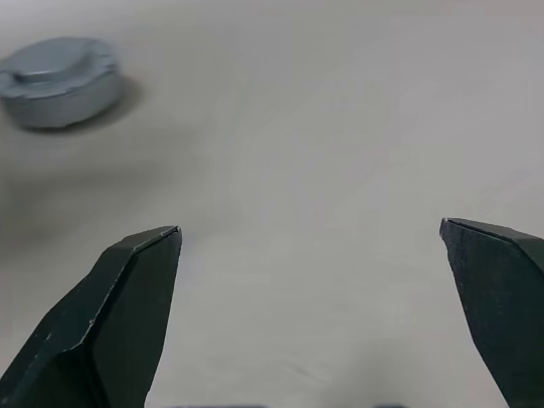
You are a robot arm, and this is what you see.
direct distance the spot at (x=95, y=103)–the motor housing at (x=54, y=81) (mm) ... 30
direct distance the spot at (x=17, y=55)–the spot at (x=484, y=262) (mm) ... 345
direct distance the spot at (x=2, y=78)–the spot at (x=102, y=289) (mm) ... 305
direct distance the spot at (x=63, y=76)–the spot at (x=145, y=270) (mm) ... 263
